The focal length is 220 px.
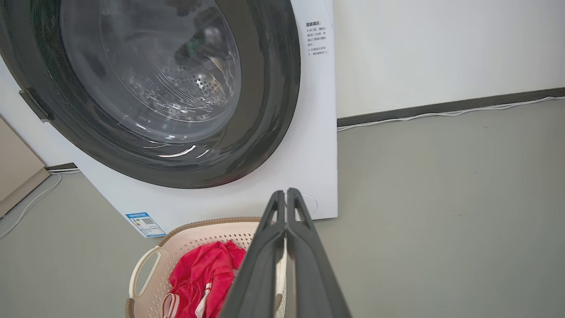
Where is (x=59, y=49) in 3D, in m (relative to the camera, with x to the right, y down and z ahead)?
(-0.378, -0.188, 0.345)

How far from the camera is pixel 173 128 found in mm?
444

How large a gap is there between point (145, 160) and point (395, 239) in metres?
0.595

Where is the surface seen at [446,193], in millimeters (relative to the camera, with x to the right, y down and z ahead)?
(444, 91, 577)

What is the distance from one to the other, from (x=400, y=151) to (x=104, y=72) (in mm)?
821

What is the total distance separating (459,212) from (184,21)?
726 mm

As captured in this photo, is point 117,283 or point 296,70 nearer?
point 296,70

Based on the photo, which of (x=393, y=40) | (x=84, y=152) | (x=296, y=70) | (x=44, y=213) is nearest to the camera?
(x=296, y=70)

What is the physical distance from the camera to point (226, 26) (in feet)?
1.114

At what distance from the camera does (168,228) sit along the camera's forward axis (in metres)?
0.633

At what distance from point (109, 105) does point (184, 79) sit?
0.516 ft

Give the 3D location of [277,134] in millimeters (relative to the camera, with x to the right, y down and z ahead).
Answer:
(-9, -45, 401)

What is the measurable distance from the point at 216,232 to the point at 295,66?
40.0 cm

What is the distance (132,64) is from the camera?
0.397 meters

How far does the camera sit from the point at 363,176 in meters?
0.687

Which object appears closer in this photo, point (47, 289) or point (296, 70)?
point (296, 70)

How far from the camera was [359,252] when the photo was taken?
0.514m

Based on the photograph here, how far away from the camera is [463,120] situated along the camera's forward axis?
78.0cm

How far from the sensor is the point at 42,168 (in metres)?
1.129

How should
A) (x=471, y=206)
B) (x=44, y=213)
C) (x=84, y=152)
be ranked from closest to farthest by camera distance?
(x=84, y=152), (x=471, y=206), (x=44, y=213)

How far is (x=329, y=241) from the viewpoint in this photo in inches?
21.70

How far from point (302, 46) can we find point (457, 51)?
0.713 metres
